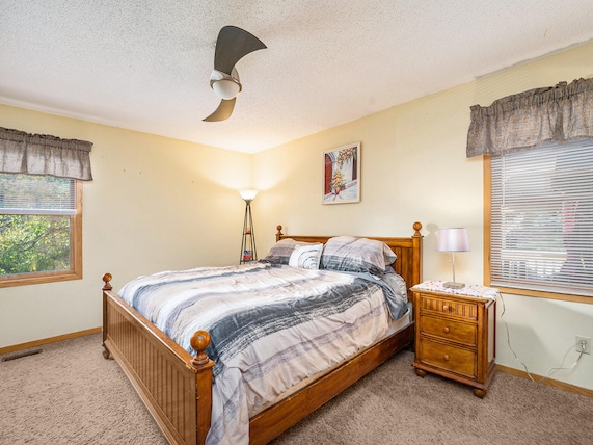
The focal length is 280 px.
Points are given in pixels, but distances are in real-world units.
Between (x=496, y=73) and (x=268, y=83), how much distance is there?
1965mm

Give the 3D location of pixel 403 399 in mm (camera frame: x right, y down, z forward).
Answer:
(757, 1252, 1979)

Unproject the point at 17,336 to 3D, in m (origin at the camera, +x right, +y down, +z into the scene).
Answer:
(-2.85, 1.16, 2.86)

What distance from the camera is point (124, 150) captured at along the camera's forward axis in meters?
3.54

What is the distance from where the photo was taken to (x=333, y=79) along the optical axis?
2488 millimetres

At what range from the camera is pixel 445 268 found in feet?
8.71

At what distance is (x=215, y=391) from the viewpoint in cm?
126

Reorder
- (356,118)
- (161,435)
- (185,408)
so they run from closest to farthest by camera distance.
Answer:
(185,408) → (161,435) → (356,118)

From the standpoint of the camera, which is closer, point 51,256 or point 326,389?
point 326,389

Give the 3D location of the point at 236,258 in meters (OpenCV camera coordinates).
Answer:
(-1.01, 0.60, 4.67)

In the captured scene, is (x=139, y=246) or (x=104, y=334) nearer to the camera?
(x=104, y=334)

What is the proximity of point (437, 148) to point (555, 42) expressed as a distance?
1031 mm

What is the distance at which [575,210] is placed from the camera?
2047 mm

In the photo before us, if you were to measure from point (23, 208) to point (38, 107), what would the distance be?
3.54 feet

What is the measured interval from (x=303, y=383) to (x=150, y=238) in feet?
9.82

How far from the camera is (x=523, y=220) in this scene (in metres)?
2.26

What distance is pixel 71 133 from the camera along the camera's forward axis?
3.19 m

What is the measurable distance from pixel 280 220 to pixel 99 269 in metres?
2.42

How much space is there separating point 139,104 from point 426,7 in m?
2.73

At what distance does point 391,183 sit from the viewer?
3.05m

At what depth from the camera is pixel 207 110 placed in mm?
3111

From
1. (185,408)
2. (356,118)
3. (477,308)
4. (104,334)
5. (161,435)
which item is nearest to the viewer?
(185,408)

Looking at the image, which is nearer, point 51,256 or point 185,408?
point 185,408
